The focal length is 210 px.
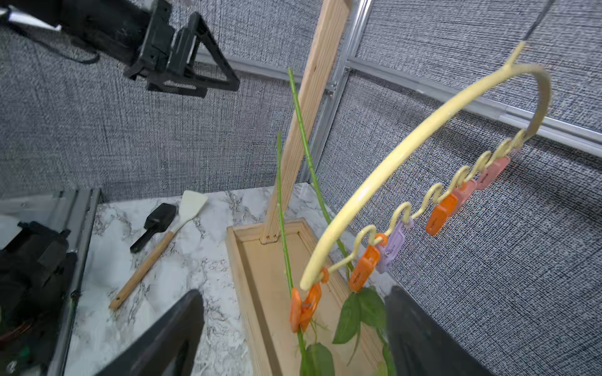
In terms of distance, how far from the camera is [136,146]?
0.61 meters

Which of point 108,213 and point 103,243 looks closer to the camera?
point 103,243

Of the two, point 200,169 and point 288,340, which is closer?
point 288,340

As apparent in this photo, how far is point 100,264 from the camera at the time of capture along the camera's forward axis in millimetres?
448

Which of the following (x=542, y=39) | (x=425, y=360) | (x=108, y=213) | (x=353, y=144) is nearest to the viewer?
(x=425, y=360)

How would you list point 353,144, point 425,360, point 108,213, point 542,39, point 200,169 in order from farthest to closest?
point 353,144 > point 200,169 > point 108,213 > point 542,39 > point 425,360

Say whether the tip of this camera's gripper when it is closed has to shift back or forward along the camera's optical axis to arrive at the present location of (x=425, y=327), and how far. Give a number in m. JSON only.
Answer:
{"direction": "back", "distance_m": 0.026}

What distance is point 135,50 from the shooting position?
215mm

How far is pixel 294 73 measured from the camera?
0.69m

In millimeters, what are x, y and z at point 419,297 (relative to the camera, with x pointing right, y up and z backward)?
(346, -295, -577)

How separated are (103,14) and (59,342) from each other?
457mm

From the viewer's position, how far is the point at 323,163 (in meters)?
0.93

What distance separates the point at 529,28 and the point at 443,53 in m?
0.15

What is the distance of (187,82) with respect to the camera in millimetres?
231

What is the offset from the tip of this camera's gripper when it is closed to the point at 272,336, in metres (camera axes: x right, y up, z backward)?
(-0.043, -0.239, -0.330)

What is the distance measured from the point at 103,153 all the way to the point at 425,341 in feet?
2.52

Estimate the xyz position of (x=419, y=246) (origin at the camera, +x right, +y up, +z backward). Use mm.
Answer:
(349, -165, -581)

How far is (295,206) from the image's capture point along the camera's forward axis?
79.7cm

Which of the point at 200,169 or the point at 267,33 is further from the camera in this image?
the point at 200,169

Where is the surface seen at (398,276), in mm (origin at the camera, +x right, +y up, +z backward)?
(314, -264, -631)

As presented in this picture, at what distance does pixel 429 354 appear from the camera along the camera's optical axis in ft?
0.22

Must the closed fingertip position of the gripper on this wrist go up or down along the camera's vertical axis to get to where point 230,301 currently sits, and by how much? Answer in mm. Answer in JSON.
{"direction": "down", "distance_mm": 191}

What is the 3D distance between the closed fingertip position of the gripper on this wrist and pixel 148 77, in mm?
261

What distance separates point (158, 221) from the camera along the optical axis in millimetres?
540

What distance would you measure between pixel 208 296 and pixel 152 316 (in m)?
0.10

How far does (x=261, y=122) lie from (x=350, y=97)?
0.34m
